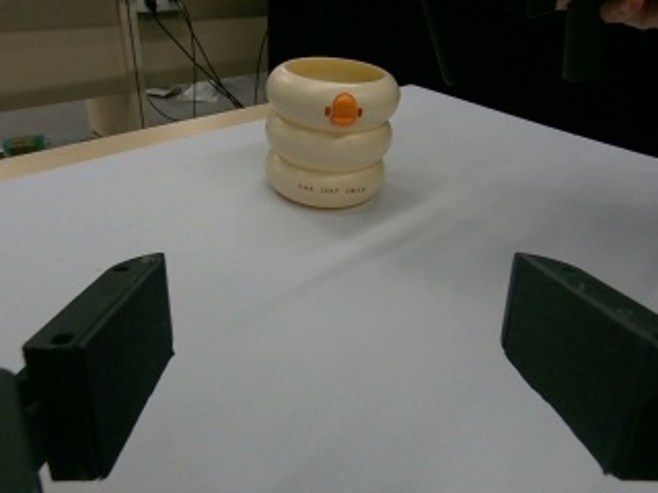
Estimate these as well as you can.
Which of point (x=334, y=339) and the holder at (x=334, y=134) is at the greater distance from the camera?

The holder at (x=334, y=134).

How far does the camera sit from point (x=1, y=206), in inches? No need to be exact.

13 inches.

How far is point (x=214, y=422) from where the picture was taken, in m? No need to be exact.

0.20 metres.

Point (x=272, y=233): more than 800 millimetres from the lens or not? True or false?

False.

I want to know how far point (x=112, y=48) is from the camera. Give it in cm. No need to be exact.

149 centimetres.

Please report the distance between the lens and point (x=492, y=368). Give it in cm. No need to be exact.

25 centimetres.

